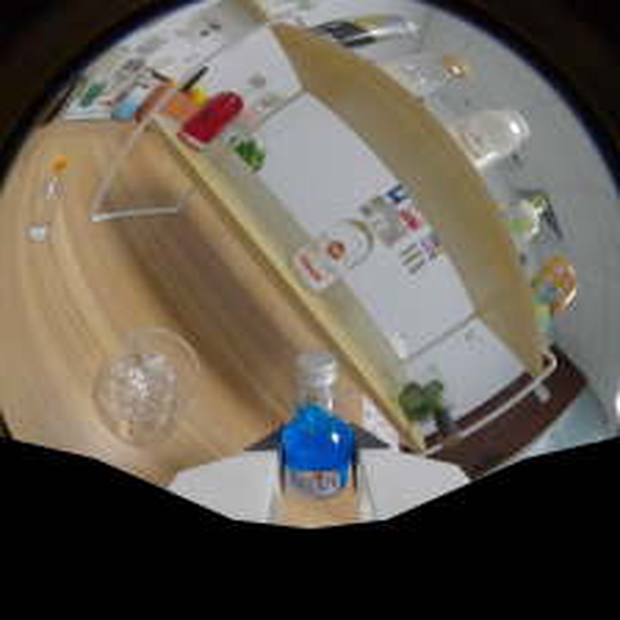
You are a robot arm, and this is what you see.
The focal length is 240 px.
Query: What's the depth of the white bottle near (344,244) in this frame?
Result: 176 millimeters
Query: For a two-finger grasp, how wide is the white bottle near (344,244)?
Result: 35 millimeters
Query: How far is the blue bottle near (316,444) from me, looking through this camera?
Result: 93 millimeters
Query: Give me a length estimate for the white bottle near (344,244).
Result: 63 millimeters
Query: Can you estimate how far the blue bottle near (316,444) is from the white bottle near (344,244)?
Result: 138 millimeters
